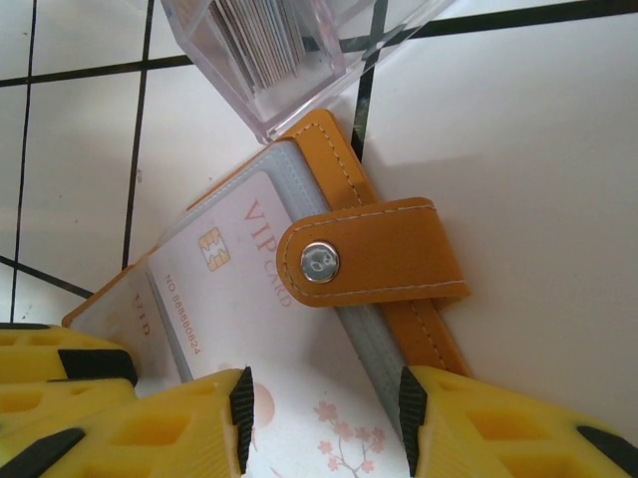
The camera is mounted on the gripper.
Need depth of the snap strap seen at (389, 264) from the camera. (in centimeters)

8.5 centimeters.

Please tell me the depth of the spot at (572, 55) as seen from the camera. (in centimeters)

8.1 centimeters.

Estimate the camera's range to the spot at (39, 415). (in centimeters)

9.6 centimeters.

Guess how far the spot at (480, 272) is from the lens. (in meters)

0.091 meters.

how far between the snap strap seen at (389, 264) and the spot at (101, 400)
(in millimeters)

88 millimeters.

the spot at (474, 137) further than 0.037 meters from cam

Yes.

